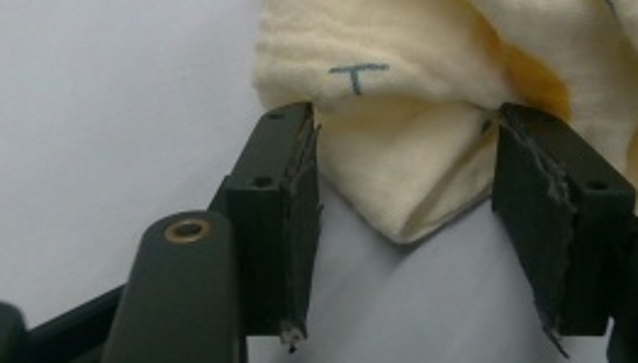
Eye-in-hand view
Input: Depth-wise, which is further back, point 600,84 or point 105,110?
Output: point 105,110
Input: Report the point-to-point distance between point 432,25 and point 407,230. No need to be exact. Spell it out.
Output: four centimetres
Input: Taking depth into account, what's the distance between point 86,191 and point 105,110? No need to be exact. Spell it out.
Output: two centimetres
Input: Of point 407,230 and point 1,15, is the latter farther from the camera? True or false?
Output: true
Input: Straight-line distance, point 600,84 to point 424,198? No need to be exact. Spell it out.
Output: four centimetres
